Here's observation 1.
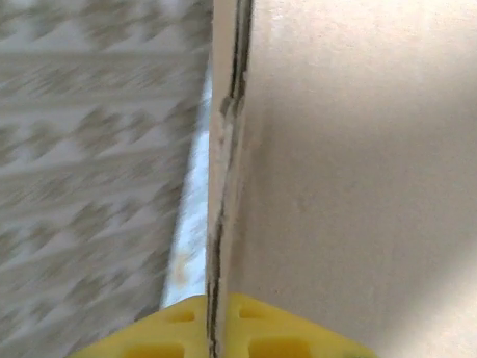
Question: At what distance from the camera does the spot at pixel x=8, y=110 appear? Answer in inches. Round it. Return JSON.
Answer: {"estimate_in": 16}

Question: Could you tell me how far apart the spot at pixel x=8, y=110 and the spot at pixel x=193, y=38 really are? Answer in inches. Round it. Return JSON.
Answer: {"estimate_in": 10}

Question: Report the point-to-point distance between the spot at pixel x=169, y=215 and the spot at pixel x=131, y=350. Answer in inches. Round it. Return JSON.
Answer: {"estimate_in": 25}

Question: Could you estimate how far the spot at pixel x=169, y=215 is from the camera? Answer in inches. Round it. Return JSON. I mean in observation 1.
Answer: {"estimate_in": 27}

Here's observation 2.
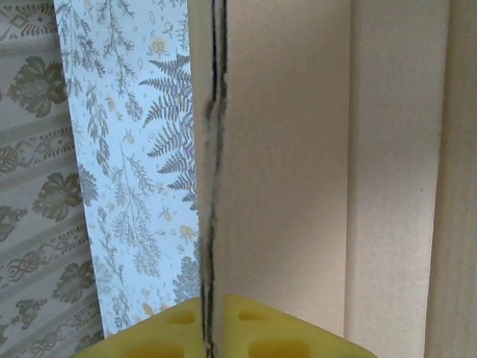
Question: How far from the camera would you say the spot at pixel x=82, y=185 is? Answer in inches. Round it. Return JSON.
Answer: {"estimate_in": 20}

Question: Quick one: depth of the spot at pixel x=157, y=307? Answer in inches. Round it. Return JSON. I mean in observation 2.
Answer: {"estimate_in": 20}

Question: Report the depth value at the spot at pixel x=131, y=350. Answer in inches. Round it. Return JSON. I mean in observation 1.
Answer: {"estimate_in": 3}

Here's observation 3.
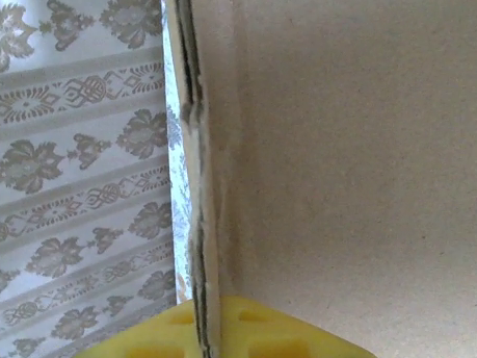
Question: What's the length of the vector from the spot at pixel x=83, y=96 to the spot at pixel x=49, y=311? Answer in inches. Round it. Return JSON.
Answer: {"estimate_in": 12}

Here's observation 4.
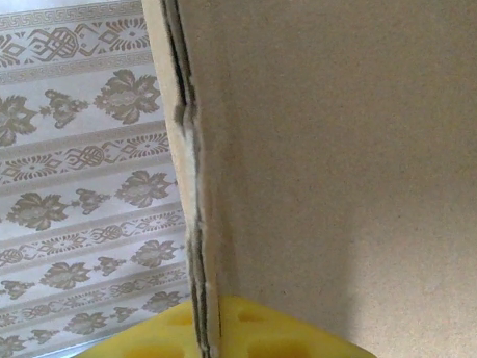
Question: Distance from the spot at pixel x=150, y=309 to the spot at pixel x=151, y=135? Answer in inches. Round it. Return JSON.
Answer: {"estimate_in": 15}

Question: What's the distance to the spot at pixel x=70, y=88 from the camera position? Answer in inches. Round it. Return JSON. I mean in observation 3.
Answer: {"estimate_in": 16}

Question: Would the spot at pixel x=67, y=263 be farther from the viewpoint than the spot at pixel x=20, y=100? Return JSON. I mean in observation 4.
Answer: {"estimate": true}

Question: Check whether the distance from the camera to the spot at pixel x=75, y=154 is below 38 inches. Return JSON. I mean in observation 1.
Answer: {"estimate": true}

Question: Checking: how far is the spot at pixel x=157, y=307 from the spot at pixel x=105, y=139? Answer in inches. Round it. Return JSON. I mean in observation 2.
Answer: {"estimate_in": 9}

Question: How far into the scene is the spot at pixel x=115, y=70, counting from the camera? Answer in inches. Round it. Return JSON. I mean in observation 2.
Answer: {"estimate_in": 15}

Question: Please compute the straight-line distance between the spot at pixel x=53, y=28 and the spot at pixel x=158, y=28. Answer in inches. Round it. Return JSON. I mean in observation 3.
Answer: {"estimate_in": 4}

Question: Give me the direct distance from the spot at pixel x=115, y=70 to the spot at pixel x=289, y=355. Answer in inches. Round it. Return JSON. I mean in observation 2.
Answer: {"estimate_in": 14}

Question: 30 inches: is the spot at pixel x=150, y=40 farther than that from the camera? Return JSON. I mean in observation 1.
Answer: {"estimate": false}

